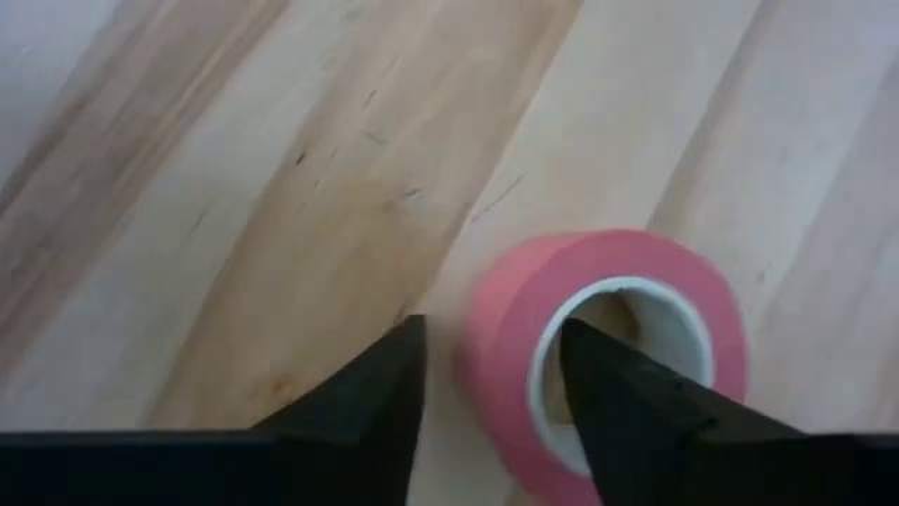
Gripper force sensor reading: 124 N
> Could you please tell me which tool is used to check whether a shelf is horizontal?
A spirit level.
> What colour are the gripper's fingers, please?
The gripper's fingers are black.
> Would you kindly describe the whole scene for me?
A pinkish-red roll of tape with a white inner ring rests on a light wooden surface with diagonal bands of lighter and darker grain. Two black gripper fingers come in from the bottom edge, and one of them overlaps the opening of the roll. The image is a little blurry, and no other objects are visible on the wood.
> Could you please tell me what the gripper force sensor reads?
The gripper force sensor reads 124 N.
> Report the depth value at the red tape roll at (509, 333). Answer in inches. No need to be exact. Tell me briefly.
The distance between the lens and the red tape roll at (509, 333) is 4 inches.
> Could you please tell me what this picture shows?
The picture shows a pinkish-red roll of tape on a wooden surface, with the dark fingers of a gripper reaching towards it.
